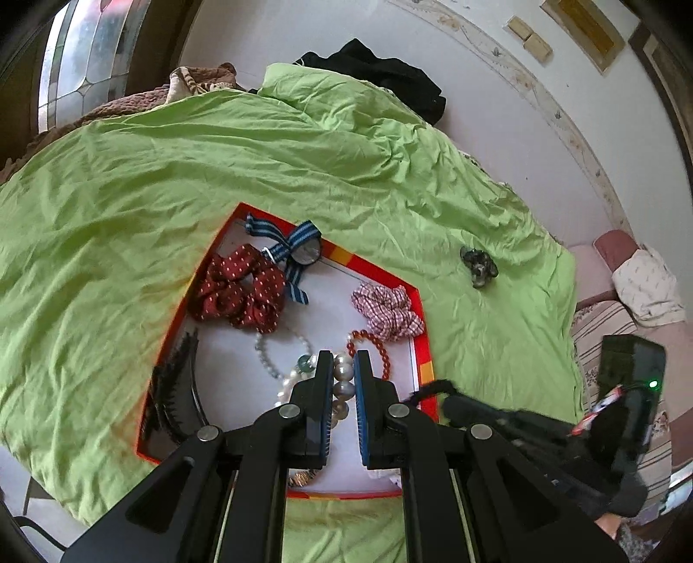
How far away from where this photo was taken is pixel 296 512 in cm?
15.0

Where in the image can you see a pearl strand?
[342,386]

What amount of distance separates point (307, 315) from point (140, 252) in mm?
182

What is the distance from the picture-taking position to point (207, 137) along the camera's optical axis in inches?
13.53

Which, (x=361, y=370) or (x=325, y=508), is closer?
(x=361, y=370)

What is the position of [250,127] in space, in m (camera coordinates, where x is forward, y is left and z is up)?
(0.382, 0.164, 0.282)

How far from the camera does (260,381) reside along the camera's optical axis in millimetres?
203

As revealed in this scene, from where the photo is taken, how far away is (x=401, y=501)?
0.191m

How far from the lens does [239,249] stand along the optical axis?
21.9 cm

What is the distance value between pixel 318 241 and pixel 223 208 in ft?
0.402

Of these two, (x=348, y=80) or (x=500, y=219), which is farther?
(x=500, y=219)

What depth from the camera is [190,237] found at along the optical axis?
0.241 m

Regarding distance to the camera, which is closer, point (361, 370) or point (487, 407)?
point (361, 370)

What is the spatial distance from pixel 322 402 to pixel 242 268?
165 millimetres

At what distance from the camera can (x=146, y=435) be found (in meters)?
0.119

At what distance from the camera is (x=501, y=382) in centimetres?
40.2

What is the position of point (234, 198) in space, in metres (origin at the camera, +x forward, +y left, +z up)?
(0.301, 0.137, 0.114)

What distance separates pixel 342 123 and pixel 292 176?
224mm
